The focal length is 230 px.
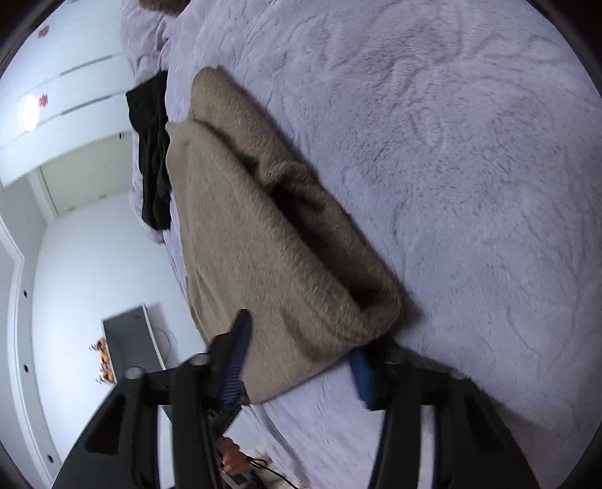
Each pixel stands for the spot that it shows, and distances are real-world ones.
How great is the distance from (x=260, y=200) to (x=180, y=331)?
1.712 m

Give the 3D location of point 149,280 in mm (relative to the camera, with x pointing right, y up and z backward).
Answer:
(-1220, -203, -1654)

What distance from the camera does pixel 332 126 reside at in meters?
0.068

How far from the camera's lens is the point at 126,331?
1.280 m

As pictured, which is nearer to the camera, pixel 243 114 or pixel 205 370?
pixel 205 370

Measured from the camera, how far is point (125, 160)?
195.6 centimetres

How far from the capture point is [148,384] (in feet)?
0.211

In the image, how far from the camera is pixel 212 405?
62mm

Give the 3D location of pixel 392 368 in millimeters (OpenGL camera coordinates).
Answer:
(33, -38, -67)

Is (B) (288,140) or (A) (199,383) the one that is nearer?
(A) (199,383)

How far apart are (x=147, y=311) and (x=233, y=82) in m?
1.838

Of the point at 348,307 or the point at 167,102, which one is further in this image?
the point at 167,102

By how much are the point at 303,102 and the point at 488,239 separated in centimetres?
7.7

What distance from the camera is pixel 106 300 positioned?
1.399 m

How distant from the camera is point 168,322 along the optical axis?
1.493 meters

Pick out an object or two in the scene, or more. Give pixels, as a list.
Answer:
- sweater (256, 240)

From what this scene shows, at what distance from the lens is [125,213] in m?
2.023

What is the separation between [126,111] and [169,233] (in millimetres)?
1564
